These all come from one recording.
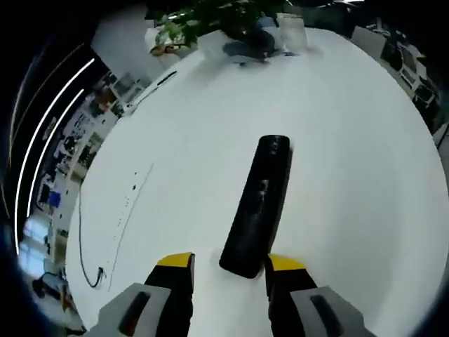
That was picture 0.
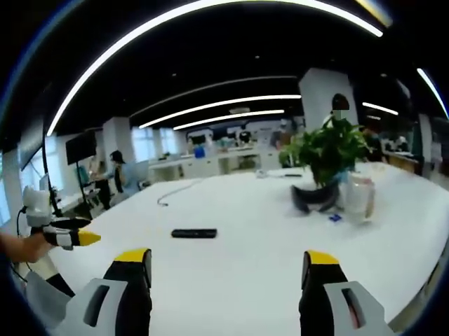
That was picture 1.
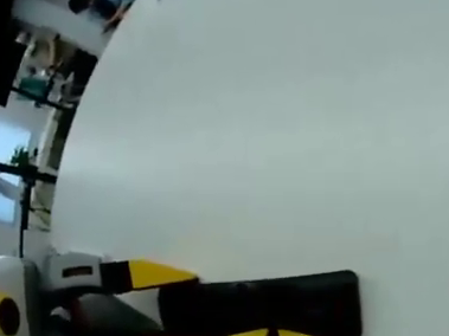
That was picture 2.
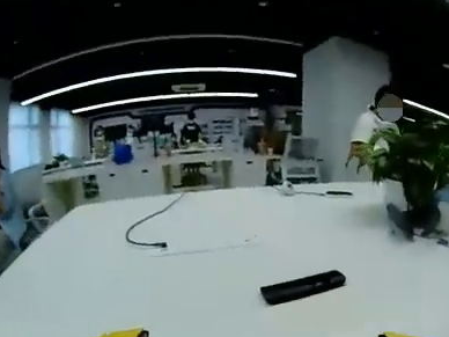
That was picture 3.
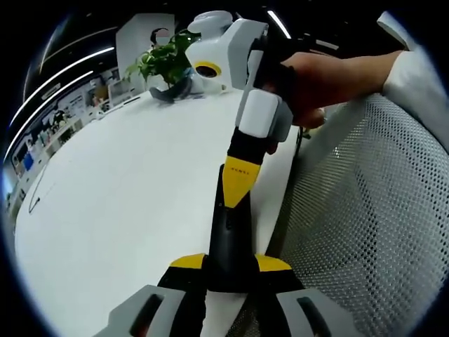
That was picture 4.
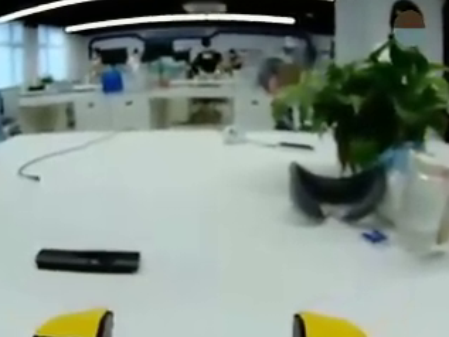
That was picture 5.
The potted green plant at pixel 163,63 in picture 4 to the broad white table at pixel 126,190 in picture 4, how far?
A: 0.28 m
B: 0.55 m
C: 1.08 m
B

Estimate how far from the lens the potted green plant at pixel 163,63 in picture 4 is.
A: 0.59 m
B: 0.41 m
B

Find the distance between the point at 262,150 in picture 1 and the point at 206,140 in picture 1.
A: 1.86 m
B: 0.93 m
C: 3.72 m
A

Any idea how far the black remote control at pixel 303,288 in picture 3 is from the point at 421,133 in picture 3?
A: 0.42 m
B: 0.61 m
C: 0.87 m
B

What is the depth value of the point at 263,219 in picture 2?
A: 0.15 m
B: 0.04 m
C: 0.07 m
A

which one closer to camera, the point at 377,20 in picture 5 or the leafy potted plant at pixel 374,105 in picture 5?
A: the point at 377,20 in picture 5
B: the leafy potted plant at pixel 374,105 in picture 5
B

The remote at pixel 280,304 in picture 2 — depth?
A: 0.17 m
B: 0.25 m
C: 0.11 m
C

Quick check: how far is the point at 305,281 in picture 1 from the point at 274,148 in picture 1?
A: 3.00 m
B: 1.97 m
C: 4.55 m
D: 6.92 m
A

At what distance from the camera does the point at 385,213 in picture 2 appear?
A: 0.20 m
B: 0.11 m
B

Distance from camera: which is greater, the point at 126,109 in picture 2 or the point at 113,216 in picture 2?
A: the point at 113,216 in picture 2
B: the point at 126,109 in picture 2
B

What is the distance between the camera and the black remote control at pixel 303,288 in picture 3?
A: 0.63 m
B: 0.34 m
B

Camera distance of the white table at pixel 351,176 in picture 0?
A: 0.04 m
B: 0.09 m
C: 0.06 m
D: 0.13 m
D

